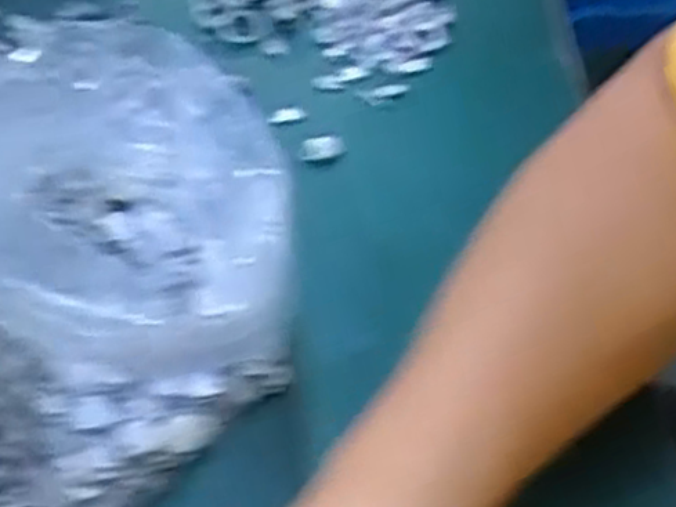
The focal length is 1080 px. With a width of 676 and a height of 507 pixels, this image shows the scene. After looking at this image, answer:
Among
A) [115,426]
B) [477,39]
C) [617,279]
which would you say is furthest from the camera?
[477,39]

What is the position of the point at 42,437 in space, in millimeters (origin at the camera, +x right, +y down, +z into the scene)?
(-105, 65, 386)

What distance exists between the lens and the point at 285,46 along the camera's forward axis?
1.735 feet

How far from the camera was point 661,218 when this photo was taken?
34.8 cm

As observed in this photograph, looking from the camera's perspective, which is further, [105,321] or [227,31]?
[227,31]

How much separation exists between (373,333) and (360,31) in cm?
17.2

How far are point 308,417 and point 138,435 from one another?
0.214 ft

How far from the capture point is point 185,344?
0.406m

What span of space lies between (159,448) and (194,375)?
30 millimetres

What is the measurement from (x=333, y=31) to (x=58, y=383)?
0.749 feet

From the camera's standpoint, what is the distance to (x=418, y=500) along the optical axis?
301mm

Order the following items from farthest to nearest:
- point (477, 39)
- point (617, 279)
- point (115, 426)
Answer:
point (477, 39) → point (115, 426) → point (617, 279)

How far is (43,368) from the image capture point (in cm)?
39.9

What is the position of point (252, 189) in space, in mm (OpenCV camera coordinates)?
(-34, -25, 431)

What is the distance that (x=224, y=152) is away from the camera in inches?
17.34

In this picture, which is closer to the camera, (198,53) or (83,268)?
(83,268)

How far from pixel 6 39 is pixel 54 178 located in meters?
0.134

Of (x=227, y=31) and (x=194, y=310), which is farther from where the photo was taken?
(x=227, y=31)

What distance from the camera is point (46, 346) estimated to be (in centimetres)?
40.5

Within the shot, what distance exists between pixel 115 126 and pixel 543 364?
221 mm

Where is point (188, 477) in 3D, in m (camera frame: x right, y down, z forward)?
(-0.053, 0.080, 0.389)

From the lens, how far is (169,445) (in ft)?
1.272

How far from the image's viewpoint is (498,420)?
1.056 feet
